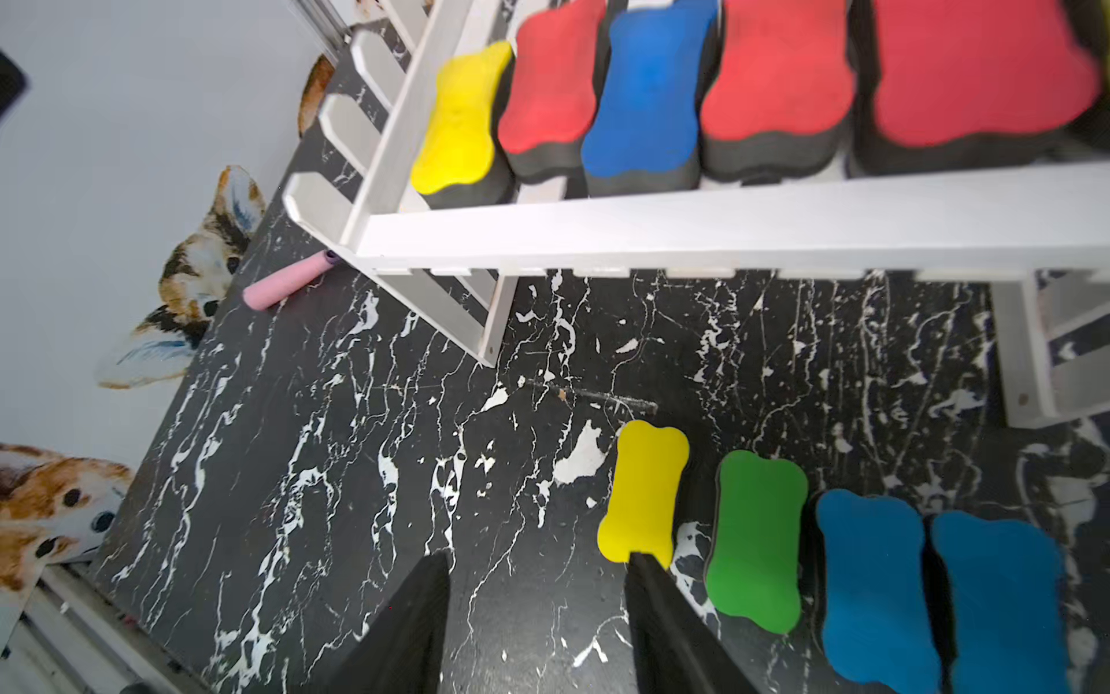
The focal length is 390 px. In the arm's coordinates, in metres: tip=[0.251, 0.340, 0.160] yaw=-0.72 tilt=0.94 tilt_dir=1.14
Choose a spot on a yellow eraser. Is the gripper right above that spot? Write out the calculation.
Yellow eraser: at (645, 489)
Where the gripper would land: (628, 555)
Error right in the image: about 0.013 m
Error up in the image: about 0.030 m
Image right, in the arm's axes = (cos(yaw), sin(yaw)) = (cos(-0.72), sin(-0.72)) = (0.752, -0.659)
Image up, in the arm's axes = (-sin(yaw), cos(yaw)) = (0.659, 0.752)
Move = error right * image right + error up * image up = 0.013 * (0.752, -0.659) + 0.030 * (0.659, 0.752) = (0.030, 0.014) m
Target = tip + move = (0.251, 0.340) + (0.030, 0.014) = (0.281, 0.354) m
Length of the move = sqrt(0.030^2 + 0.014^2) = 0.033 m
Lined up (within 0.02 m)? 0.033 >= 0.02, so no
